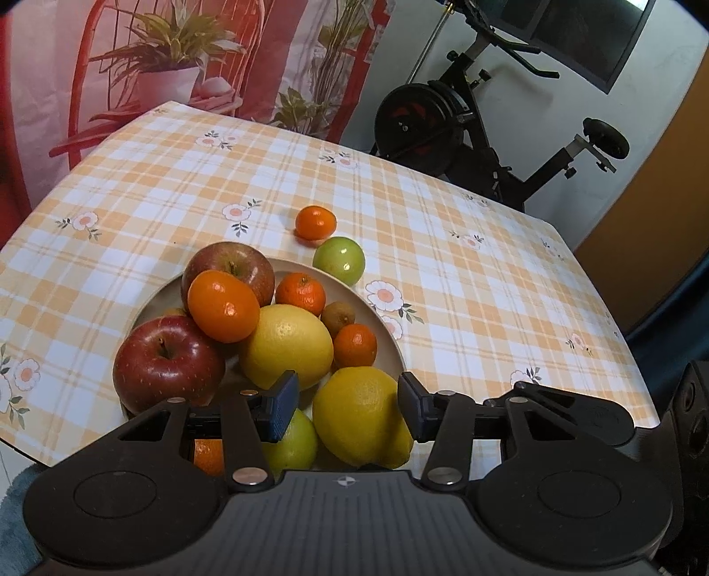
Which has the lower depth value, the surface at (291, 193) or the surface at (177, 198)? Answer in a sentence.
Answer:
Between the surface at (291, 193) and the surface at (177, 198), the one closer to the camera is the surface at (177, 198).
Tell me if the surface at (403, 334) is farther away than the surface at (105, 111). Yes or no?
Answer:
no
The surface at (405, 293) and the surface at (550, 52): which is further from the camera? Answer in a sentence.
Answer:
Between the surface at (405, 293) and the surface at (550, 52), the one lying at greater depth is the surface at (550, 52).
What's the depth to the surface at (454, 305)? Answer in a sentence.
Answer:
In this image, the depth of the surface at (454, 305) is roughly 346 millimetres.
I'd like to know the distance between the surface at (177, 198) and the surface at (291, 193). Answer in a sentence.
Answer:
Measured point to point, the surface at (177, 198) and the surface at (291, 193) are 136 millimetres apart.
